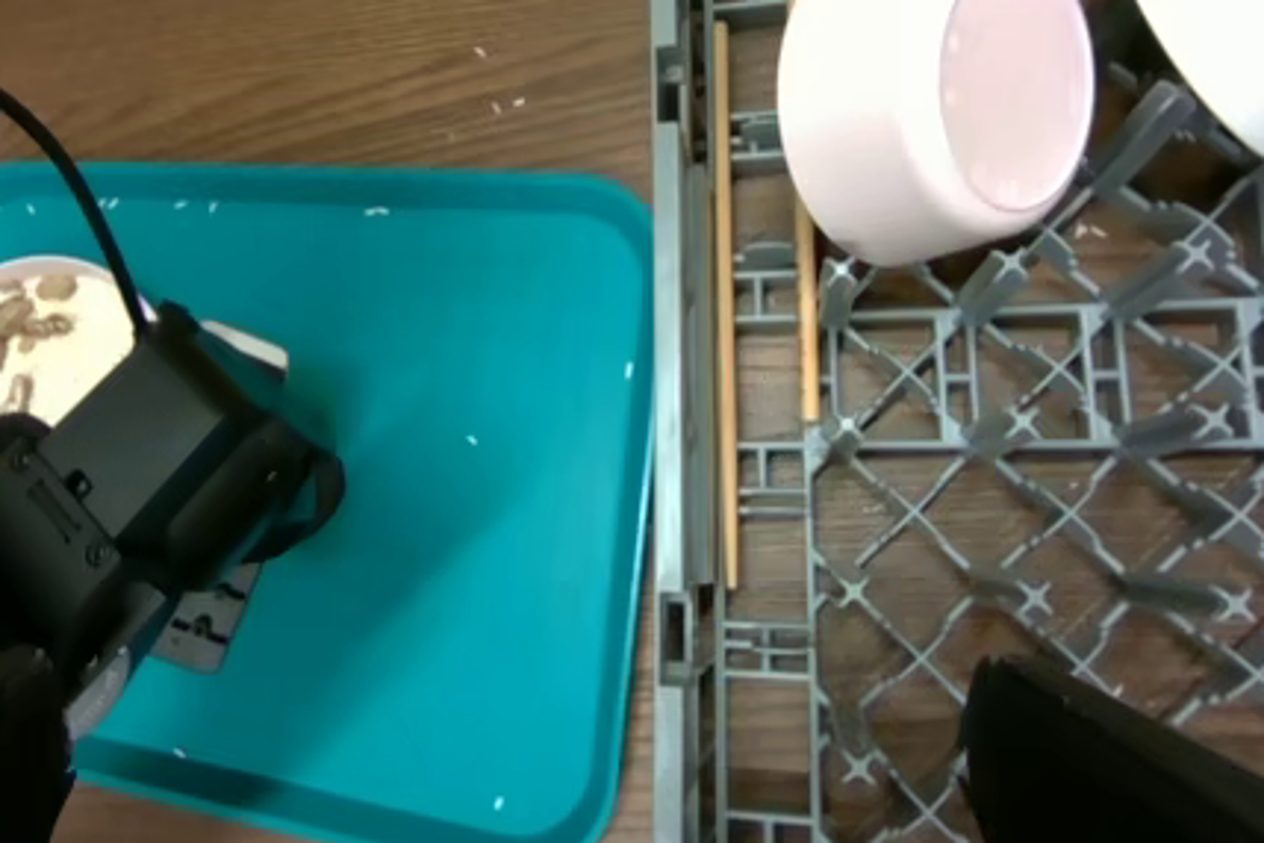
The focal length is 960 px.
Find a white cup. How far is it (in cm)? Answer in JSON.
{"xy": [932, 48], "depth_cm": 28.5}
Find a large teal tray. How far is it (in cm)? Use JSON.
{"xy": [402, 723], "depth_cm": 42.2}
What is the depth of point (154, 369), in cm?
26.4
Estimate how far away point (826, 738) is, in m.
0.361
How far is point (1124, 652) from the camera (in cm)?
34.8
